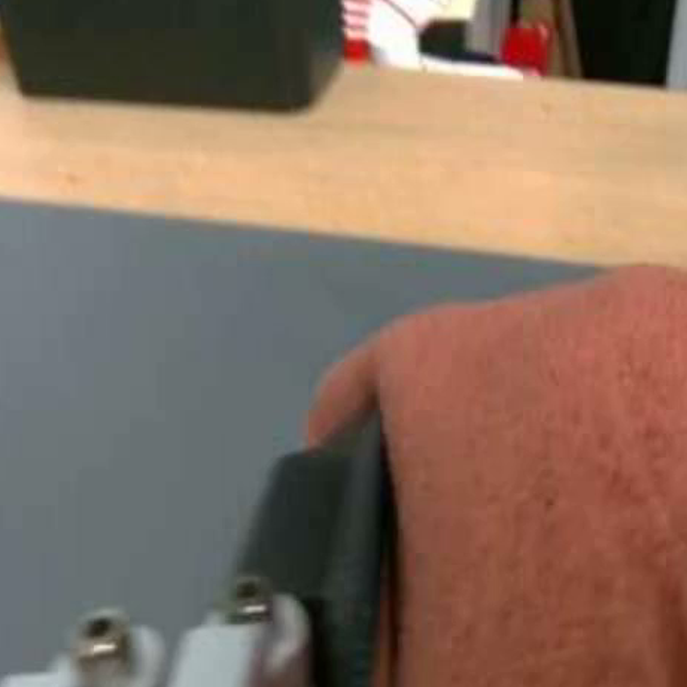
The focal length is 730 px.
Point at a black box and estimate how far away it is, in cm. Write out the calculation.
Position in the image: (185, 29)
Edge pixels: (2, 29), (340, 21)
Size in the image = sqrt((340 - 2)**2 + (29 - 21)**2) = 338 px
Physical size ~ 24.5 cm
Depth = focal length * physical size / size in the image = 730 * 24.5 / 338 = 52.9 cm
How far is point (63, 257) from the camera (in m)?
0.383
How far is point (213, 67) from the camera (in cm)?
52.4
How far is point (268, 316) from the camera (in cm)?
34.8
